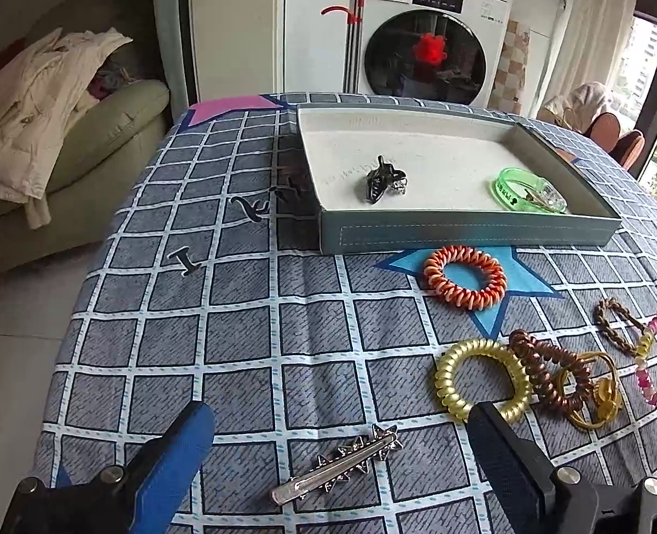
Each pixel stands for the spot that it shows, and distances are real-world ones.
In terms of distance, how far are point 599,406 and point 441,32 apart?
4.473ft

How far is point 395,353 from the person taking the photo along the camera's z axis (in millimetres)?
171

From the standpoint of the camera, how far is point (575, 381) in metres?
0.158

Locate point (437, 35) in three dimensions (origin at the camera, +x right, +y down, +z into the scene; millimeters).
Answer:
(402, -915, 1039)

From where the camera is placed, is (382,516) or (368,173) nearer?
(382,516)

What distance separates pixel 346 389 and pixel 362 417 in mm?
17

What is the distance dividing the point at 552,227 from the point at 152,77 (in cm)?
125.8

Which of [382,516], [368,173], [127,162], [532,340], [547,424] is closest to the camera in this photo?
[382,516]

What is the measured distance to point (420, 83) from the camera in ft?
3.903

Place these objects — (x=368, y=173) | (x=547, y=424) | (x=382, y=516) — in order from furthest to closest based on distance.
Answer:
(x=368, y=173)
(x=547, y=424)
(x=382, y=516)

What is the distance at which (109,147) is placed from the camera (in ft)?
2.325

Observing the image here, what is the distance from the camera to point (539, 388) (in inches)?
5.69

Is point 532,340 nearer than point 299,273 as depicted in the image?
Yes

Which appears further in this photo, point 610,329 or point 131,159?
point 131,159

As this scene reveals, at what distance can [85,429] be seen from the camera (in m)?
0.131

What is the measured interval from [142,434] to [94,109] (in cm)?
98.2

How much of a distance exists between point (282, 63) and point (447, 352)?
4.380 feet

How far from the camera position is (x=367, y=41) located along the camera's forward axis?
1.078 meters

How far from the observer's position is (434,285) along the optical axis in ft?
0.653

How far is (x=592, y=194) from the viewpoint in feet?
0.891

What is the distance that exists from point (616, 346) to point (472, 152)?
0.264 meters

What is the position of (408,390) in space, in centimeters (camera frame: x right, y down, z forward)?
(4.0, 6.1, 15.6)

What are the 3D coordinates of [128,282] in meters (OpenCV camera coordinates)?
(-0.139, 0.007, 0.206)
